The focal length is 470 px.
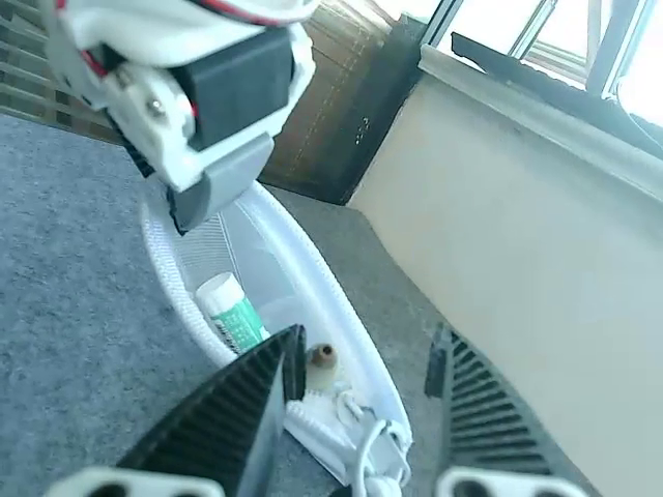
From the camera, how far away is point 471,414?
9.2cm

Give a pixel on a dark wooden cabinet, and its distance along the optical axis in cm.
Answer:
[342,115], 70.4 cm

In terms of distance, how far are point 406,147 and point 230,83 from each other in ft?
1.957

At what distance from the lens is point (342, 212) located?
72.5 centimetres

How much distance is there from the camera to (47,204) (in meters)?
0.381

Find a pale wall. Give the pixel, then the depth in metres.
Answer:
[539,260], 0.507 metres

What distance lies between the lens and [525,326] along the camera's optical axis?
1.666ft

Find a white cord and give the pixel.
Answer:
(363, 456)

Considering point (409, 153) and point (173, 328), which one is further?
point (409, 153)

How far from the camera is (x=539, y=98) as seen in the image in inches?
19.75

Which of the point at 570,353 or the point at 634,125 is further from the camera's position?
the point at 570,353

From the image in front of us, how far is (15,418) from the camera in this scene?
228 mm

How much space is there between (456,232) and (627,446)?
0.945 feet

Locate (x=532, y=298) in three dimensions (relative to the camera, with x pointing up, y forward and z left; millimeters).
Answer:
(-54, 506, -205)

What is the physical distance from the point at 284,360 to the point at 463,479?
0.179 feet

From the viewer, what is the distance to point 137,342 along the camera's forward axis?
1.006 feet

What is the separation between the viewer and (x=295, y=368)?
0.397 feet

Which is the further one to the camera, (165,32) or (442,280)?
(442,280)

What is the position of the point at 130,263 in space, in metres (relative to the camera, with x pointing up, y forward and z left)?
(-0.012, 0.370, 0.169)

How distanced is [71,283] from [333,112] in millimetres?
469

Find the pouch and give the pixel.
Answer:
(260, 260)
